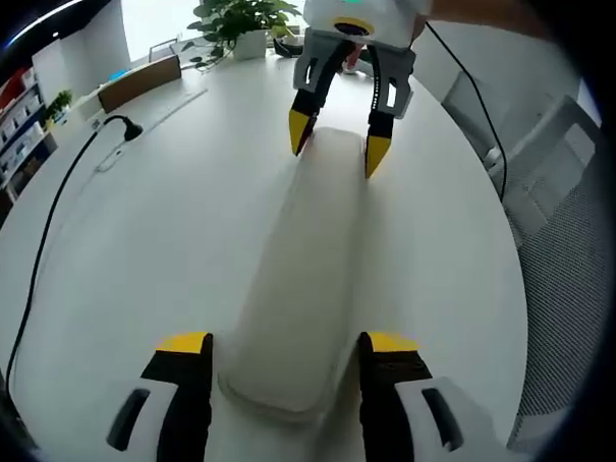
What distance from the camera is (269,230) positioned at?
0.529 feet

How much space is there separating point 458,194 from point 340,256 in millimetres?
202

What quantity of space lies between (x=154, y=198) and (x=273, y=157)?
13.1 cm

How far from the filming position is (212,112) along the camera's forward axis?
285 millimetres

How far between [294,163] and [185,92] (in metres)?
0.42

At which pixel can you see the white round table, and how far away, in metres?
[150, 244], 0.144 metres

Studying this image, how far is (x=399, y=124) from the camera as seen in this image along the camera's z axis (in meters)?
0.30

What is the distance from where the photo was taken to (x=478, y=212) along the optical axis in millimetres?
200

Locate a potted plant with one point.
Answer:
[252, 20]

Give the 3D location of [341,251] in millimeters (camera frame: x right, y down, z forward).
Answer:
(18, 11, 115)

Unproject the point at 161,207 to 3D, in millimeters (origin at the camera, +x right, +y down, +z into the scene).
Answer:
(-137, -23, 168)

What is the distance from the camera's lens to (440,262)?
0.16 m

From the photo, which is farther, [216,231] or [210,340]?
[216,231]

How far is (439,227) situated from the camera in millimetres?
178

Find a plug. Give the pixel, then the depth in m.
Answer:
(129, 126), 0.233 m

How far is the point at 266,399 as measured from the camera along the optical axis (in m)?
0.07

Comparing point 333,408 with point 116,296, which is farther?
point 116,296

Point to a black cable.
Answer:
[44, 244]

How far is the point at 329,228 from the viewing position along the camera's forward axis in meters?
0.12

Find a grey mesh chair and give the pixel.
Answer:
(562, 265)

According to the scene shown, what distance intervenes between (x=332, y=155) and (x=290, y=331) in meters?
0.13

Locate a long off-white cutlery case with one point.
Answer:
(302, 254)
